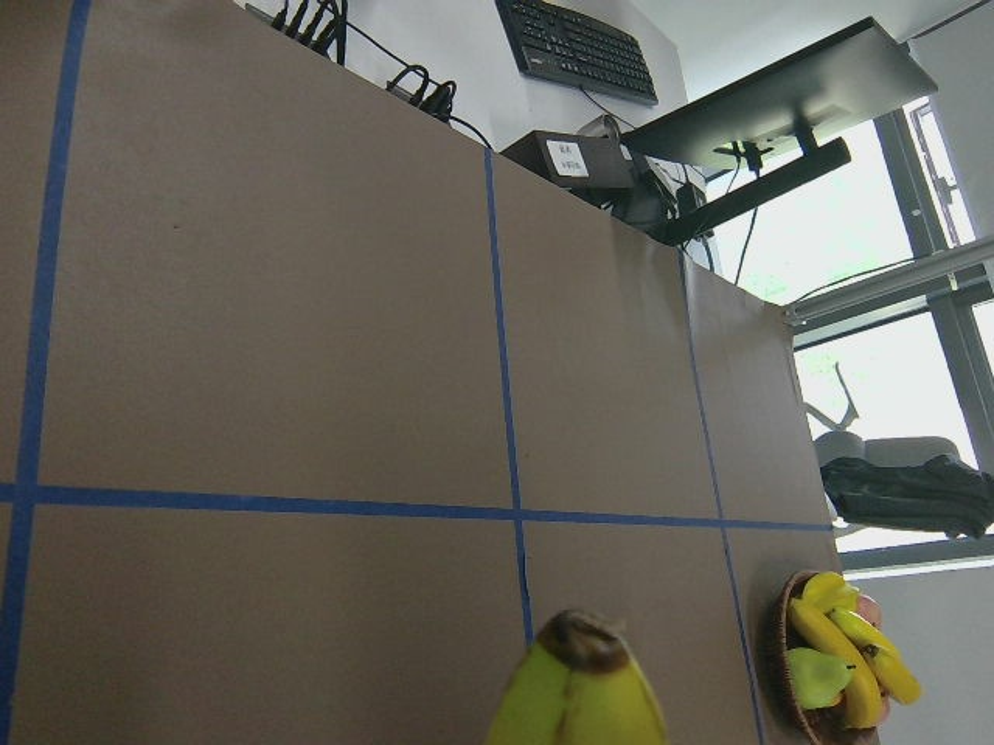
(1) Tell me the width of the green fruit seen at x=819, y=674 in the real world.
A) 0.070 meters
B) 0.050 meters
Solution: A
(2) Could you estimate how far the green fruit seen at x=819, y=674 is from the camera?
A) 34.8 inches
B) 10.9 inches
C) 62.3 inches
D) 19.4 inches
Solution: A
